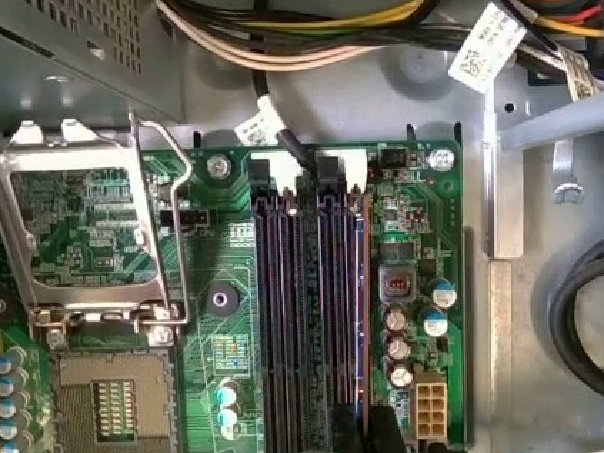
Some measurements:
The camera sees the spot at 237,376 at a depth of 19 cm.
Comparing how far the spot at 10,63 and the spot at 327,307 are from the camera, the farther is the spot at 327,307.
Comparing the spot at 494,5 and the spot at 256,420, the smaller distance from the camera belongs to the spot at 494,5.
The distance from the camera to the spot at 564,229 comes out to 20 cm.
